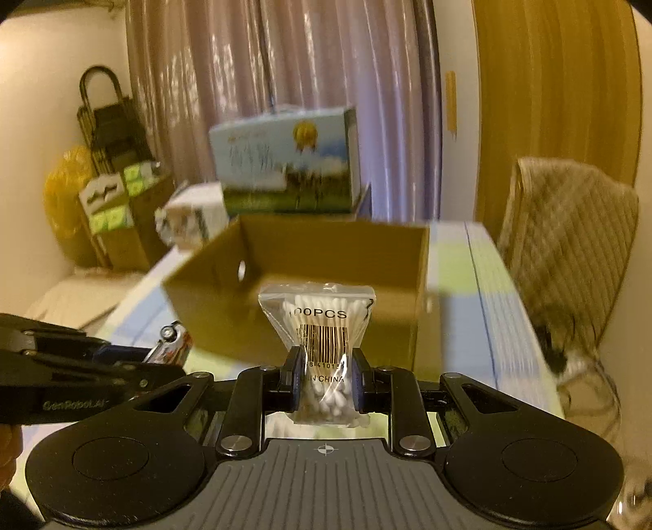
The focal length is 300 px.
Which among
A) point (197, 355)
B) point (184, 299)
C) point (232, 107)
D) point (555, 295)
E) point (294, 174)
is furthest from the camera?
point (232, 107)

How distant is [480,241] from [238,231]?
1.671 ft

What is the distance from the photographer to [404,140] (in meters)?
1.320

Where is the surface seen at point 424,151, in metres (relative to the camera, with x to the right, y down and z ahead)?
(0.475, -0.635, 1.323)

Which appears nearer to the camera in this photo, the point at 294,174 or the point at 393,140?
the point at 294,174

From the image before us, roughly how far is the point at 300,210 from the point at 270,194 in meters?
0.068

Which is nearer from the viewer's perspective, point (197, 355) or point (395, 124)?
point (197, 355)

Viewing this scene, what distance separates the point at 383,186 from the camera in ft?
4.908

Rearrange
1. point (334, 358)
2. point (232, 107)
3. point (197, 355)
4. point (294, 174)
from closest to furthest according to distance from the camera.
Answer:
point (334, 358) → point (197, 355) → point (294, 174) → point (232, 107)

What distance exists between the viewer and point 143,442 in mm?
51

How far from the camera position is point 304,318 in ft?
0.465

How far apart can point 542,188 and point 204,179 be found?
5.806 ft

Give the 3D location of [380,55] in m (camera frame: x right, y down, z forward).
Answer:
(0.255, -1.051, 1.105)

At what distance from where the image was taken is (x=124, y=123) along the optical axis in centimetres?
149.6

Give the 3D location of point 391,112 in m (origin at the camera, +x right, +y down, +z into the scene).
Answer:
(0.314, -0.808, 1.264)

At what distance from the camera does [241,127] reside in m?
0.498

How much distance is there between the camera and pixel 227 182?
572 millimetres

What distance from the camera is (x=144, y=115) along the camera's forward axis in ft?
5.133

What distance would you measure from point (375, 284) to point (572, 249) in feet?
1.774

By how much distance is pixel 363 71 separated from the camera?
1.182 m

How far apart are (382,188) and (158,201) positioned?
3.670 ft

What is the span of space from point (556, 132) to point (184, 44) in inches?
72.46

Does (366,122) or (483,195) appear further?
(366,122)
